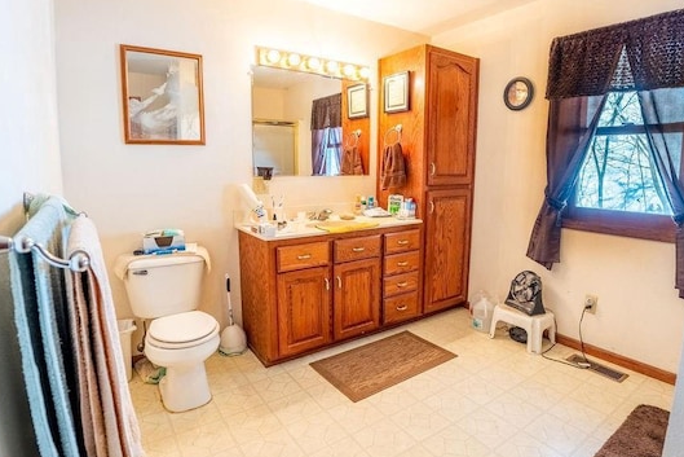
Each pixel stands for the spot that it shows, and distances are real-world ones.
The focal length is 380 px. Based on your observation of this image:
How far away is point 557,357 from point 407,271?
1.20 meters

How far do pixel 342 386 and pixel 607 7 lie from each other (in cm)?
293

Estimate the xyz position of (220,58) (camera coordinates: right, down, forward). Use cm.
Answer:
(-82, -116, 260)

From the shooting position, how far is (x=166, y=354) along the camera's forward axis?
1986 millimetres

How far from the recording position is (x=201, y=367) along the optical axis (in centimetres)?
219

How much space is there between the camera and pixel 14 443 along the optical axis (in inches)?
25.8

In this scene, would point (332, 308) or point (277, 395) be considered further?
point (332, 308)

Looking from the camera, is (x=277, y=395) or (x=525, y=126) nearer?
(x=277, y=395)

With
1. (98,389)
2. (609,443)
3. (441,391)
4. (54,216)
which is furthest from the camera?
(441,391)

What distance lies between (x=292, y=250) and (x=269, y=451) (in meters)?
1.09

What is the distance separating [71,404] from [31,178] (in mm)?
650

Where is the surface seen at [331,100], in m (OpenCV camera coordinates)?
(-0.08, -1.06, 3.11)

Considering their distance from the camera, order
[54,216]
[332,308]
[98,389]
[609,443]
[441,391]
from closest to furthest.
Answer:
1. [98,389]
2. [54,216]
3. [609,443]
4. [441,391]
5. [332,308]

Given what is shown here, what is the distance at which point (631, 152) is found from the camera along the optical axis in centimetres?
230

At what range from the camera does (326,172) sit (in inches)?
125

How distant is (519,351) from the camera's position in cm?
271

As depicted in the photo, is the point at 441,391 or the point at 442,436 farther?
the point at 441,391

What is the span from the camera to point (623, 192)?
2.38 m

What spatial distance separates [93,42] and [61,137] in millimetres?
583

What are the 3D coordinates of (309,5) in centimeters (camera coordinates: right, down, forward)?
(-24, -170, 287)

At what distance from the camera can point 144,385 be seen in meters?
2.41

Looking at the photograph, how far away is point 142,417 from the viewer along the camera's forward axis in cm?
211

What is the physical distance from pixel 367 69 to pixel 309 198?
1223 millimetres
